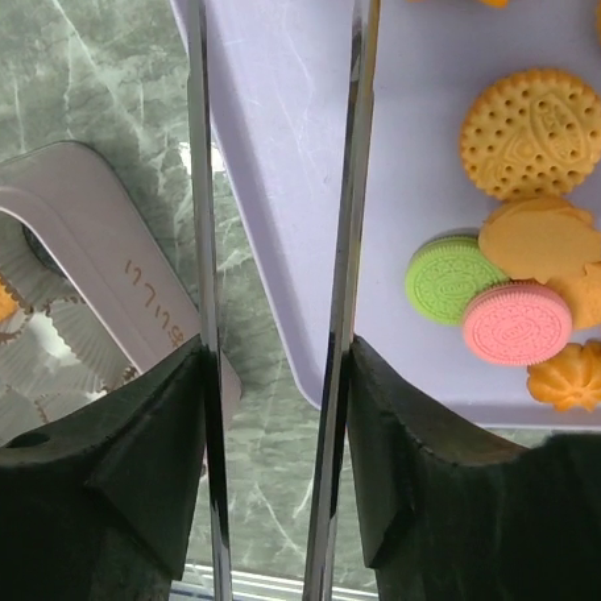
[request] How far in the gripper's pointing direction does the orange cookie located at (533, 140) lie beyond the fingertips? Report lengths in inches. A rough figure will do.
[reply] 3 in ahead.
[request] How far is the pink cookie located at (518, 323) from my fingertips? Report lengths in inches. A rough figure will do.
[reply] Distance is 5 in.
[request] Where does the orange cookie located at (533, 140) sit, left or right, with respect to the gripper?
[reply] Right, judging by the image.
